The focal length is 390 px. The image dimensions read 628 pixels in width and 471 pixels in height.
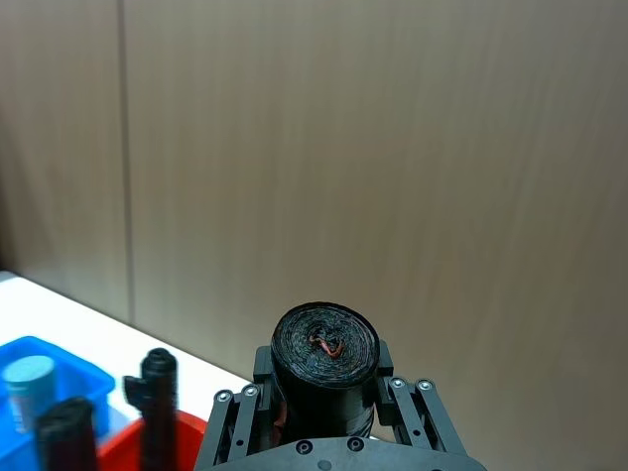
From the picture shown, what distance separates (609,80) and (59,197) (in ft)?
2.682

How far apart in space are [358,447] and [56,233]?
2.655ft

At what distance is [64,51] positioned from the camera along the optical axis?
24.19 inches

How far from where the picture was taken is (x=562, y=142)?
362 millimetres

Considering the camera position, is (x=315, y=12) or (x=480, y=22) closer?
(x=480, y=22)

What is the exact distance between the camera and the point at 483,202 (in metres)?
0.404

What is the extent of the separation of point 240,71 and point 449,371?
1.474 feet

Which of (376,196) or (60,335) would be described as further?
(60,335)

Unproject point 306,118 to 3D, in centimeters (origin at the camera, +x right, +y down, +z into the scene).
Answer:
(-0.9, -14.0, 46.8)

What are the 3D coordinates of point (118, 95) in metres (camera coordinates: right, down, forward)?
(-0.298, -0.213, 0.590)

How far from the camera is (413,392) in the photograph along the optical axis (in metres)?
0.139

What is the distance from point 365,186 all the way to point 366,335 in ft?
1.081

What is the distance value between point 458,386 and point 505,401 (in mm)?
51

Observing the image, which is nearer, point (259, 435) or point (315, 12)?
point (259, 435)

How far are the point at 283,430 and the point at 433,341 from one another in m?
0.360

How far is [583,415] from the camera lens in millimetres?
409

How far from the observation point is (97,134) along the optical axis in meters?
0.628

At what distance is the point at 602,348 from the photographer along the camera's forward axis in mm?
386

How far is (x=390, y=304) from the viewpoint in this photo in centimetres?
47.7

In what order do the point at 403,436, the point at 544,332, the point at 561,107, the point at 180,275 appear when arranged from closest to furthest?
the point at 403,436 < the point at 561,107 < the point at 544,332 < the point at 180,275

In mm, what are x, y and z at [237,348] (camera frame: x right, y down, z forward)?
(-119, 176, 606)

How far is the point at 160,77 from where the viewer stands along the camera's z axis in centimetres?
54.8

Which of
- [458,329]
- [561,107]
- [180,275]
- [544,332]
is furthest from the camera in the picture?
[180,275]
